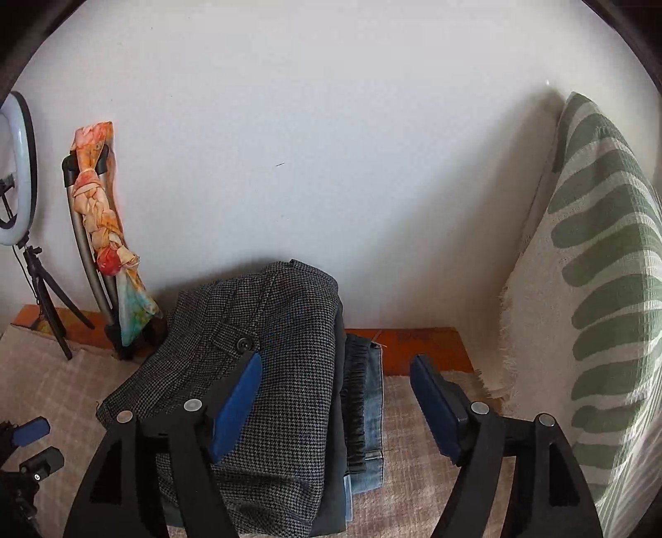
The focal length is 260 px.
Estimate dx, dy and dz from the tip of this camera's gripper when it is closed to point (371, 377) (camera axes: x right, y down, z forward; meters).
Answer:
(0.042, 0.067, 0.148)

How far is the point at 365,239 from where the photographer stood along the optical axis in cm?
29.3

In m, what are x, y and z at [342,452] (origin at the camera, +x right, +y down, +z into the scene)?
(0.007, 0.127, 0.165)

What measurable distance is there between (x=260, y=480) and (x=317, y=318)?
0.473ft

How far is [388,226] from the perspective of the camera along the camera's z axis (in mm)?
283

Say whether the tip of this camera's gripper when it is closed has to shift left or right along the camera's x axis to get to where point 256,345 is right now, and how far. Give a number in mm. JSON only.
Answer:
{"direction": "left", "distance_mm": 71}

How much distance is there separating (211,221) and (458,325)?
1.342ft

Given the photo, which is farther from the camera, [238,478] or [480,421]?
[238,478]

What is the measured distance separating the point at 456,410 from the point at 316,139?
241 millimetres

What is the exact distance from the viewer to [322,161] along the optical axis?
0.23 meters

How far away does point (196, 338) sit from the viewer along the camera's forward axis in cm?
24.0

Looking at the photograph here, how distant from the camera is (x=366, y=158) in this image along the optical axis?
0.23 meters

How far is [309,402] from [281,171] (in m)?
0.21

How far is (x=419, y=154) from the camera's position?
228mm

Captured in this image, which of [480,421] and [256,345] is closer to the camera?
[480,421]

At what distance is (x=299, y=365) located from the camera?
194 mm

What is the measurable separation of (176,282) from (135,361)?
0.14 m

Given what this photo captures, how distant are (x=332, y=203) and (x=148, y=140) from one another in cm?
22.7

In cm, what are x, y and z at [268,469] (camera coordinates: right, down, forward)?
(-4.5, 12.8, 14.1)

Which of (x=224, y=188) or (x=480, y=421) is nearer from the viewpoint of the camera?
(x=480, y=421)

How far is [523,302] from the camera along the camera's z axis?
0.796 ft

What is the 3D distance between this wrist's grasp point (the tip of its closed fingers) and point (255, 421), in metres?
0.09

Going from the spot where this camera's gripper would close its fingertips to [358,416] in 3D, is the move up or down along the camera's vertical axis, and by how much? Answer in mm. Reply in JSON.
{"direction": "down", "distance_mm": 70}

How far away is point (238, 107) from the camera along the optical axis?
0.618ft

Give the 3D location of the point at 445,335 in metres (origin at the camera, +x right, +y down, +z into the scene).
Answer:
(0.186, 0.081, 0.393)

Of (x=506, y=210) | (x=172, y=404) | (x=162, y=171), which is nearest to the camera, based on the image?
(x=172, y=404)

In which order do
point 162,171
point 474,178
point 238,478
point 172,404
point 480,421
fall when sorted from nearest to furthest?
point 480,421, point 238,478, point 172,404, point 162,171, point 474,178
